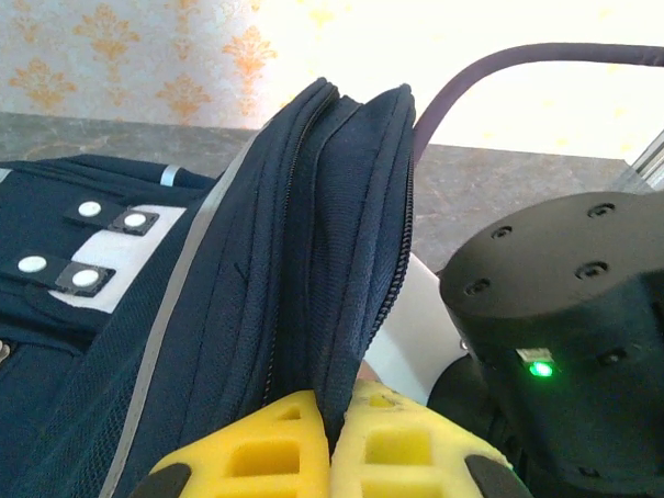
What's the camera depth reading for the surface at column 619, row 86? A rough figure will do.
Answer:
Around 628 millimetres.
Check which of the surface at column 45, row 114 and the surface at column 373, row 187 is farther from the camera.
Answer:
The surface at column 45, row 114.
Is the surface at column 395, row 43 in front of the surface at column 394, row 429, as seen from the camera? Write 1 for yes and 0 for no.
Answer:
0
Please tell me the depth of the surface at column 415, row 421 as seen from the camera. A rough figure will do.
Answer:
Around 72 millimetres.
What depth would a depth sensor at the camera report for the surface at column 144, row 63? A rough figure will do.
Answer:
Around 463 millimetres.
